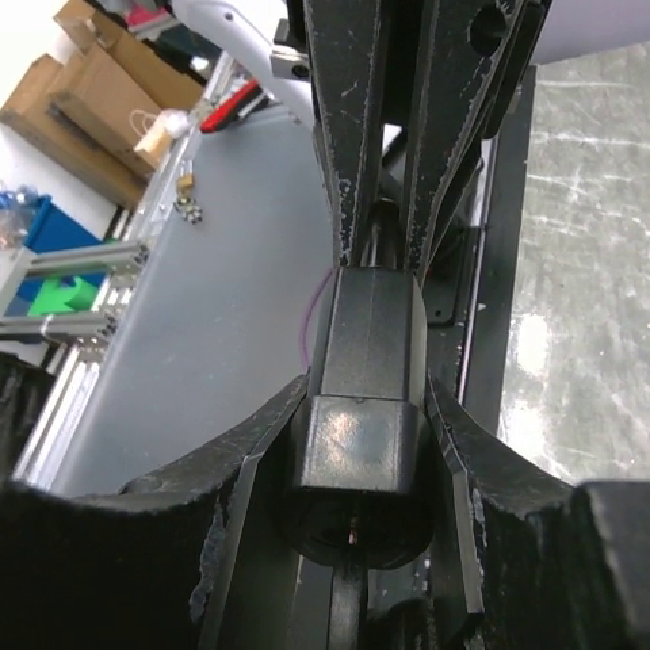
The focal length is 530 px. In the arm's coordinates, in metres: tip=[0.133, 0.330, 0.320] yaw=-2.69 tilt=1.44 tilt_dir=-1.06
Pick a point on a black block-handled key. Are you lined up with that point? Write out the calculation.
Black block-handled key: pixel (356, 393)
Going straight down, the gripper lands at: (554, 549)
Error right in the picture ≈ 0.016 m (as if seen from straight overhead; perspective puts the point's pixel left of the landing spot)
Error up in the picture ≈ -0.019 m (as if seen from straight overhead; perspective puts the point's pixel above the landing spot)
Picture right, in the arm's axes = (cos(yaw), sin(yaw)) = (cos(-2.69), sin(-2.69)) = (-0.900, -0.436)
Picture up, in the arm's axes = (-sin(yaw), cos(yaw)) = (0.436, -0.900)
Move = error right × picture right + error up × picture up = 0.016 × (-0.900, -0.436) + (-0.019) × (0.436, -0.900) = (-0.023, 0.010) m
Target = tip + move = (0.133, 0.330) + (-0.023, 0.010) = (0.110, 0.340) m
Length of the move = √((-0.023)² + 0.010²) = 0.025 m
Lined up (within 0.02 m)? 0.025 ≥ 0.02, so no
